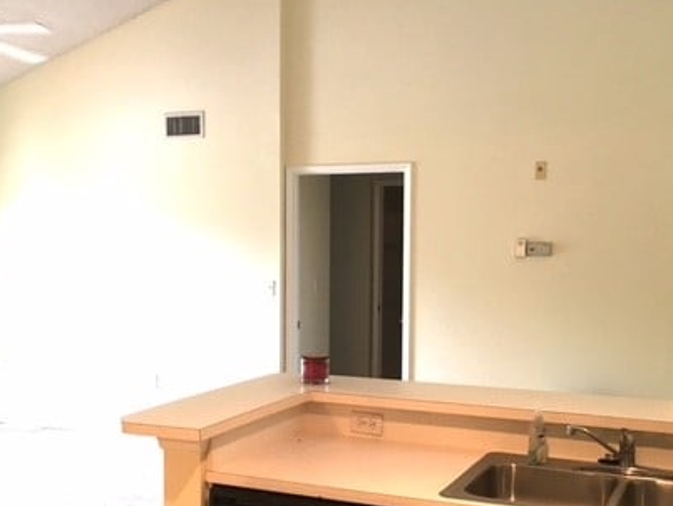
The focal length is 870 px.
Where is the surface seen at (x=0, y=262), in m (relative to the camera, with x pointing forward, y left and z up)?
(7.28, 2.82, -0.08)

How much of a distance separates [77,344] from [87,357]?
0.14 m

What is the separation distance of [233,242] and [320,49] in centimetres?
149

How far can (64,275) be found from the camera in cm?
700

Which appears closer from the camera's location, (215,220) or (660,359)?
(660,359)

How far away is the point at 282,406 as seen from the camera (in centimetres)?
265

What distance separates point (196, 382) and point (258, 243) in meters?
1.16

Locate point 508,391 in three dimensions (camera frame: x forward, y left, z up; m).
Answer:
(2.88, -0.57, -0.46)

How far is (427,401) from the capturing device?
2.64m

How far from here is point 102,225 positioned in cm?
683

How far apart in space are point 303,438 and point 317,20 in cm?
400

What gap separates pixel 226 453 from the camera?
2409 millimetres

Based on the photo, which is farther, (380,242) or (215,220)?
(380,242)

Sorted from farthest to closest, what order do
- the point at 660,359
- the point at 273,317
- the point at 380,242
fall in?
the point at 380,242 > the point at 273,317 > the point at 660,359

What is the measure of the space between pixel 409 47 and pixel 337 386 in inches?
136

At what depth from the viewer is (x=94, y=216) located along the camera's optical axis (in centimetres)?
686

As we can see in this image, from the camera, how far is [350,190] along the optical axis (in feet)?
24.5

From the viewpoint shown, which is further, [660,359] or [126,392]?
[126,392]

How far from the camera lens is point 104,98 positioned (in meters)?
6.75

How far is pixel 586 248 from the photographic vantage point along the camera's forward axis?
5.38m

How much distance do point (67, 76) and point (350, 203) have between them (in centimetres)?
249

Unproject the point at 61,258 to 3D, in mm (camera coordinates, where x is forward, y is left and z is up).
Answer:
(7013, 2226, -49)

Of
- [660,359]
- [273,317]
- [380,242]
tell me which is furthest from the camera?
[380,242]
